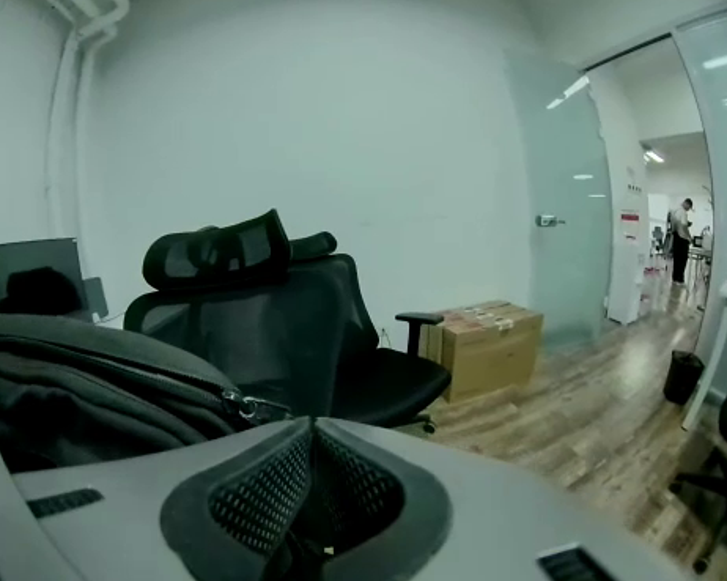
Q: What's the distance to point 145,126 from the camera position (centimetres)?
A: Close to 94.1 centimetres.
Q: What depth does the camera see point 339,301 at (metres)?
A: Maybe 0.455 metres.
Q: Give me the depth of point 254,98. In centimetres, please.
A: Maybe 113.9 centimetres.
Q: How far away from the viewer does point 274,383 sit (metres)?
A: The depth is 0.386 metres.
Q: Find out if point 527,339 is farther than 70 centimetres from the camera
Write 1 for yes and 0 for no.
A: 1
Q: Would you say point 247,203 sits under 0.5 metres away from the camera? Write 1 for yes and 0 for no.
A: 0
